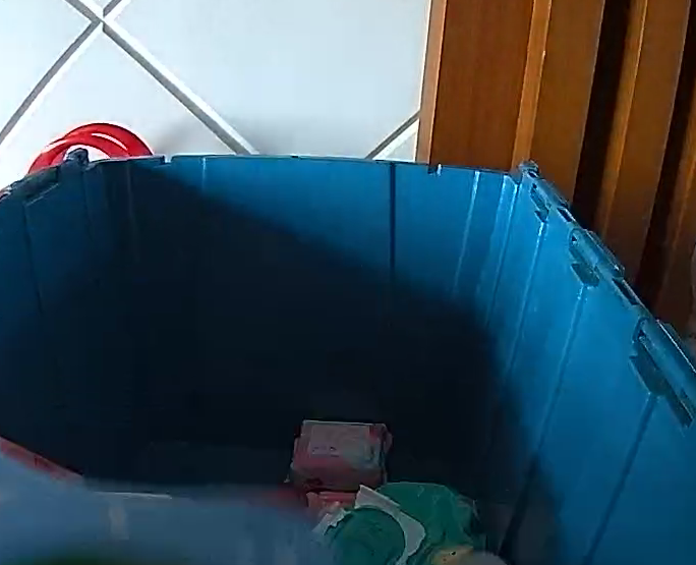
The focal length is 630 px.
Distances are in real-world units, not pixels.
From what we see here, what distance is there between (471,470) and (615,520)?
0.273m

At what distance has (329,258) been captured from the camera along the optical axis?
54.7 centimetres

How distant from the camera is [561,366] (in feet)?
1.032

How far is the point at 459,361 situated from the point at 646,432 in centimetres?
36.0

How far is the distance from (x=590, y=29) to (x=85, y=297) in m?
0.662

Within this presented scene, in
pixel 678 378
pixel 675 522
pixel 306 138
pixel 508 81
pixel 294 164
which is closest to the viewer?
pixel 675 522

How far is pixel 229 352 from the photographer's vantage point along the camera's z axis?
0.585 m

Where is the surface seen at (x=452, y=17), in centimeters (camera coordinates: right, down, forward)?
(12.0, -33.7, 73.0)

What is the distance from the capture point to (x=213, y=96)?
81.6 cm

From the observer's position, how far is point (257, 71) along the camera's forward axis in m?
0.816

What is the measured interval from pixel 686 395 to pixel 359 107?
29.08 inches

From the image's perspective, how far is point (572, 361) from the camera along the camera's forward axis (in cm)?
30.1

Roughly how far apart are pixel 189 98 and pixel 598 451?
727mm

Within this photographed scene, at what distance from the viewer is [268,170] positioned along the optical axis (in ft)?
1.720

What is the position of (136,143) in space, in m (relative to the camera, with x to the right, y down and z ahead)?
(-0.253, -0.176, 0.716)

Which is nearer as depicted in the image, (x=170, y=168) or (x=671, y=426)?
(x=671, y=426)

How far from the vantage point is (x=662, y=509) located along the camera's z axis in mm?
183

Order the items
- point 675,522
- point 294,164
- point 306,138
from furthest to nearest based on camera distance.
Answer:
point 306,138, point 294,164, point 675,522

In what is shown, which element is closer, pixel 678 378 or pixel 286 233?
pixel 678 378

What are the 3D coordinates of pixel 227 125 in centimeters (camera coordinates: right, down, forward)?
(-16.6, -21.9, 83.7)

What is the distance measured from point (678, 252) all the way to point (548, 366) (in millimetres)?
699

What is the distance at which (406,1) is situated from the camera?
2.670ft
